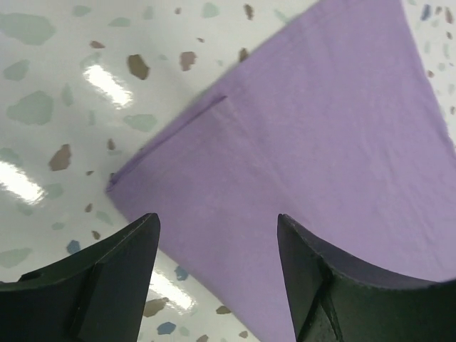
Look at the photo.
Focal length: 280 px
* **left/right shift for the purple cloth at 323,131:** 0.10 meters right.
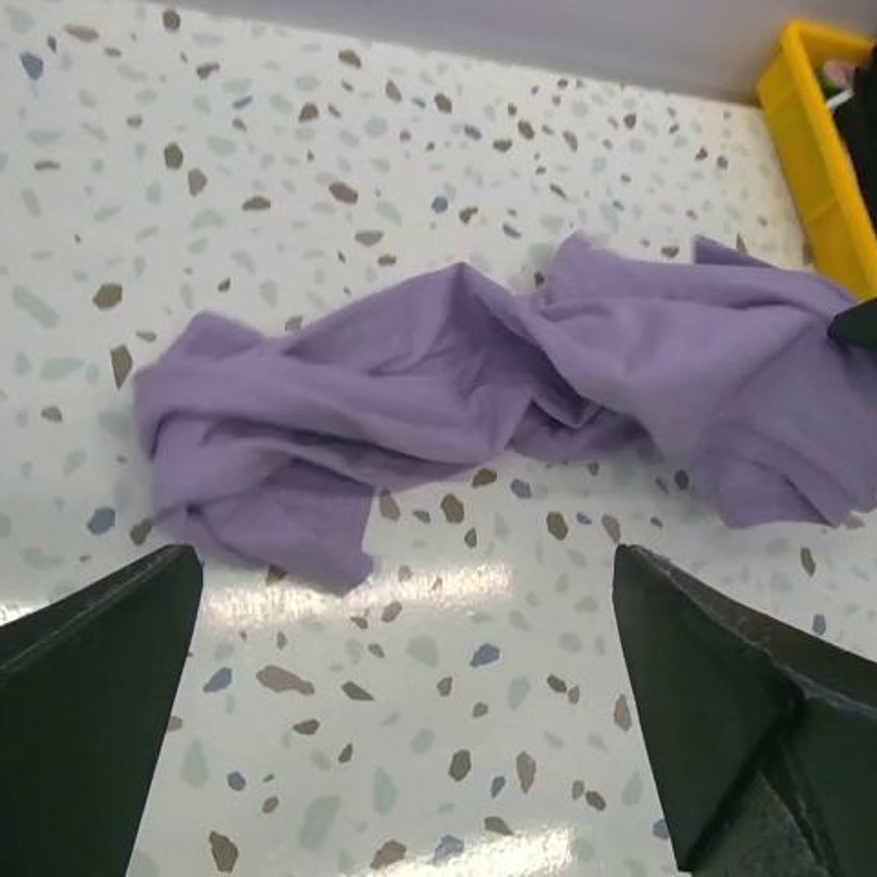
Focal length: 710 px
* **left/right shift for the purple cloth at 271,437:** 0.08 meters left.
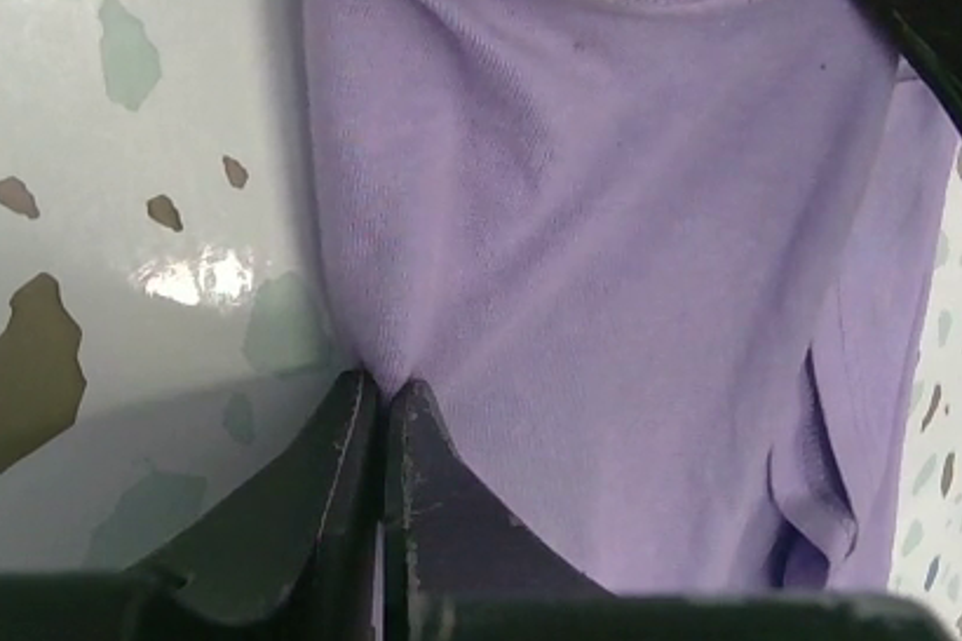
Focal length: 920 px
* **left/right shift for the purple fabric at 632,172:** 0.05 meters right.
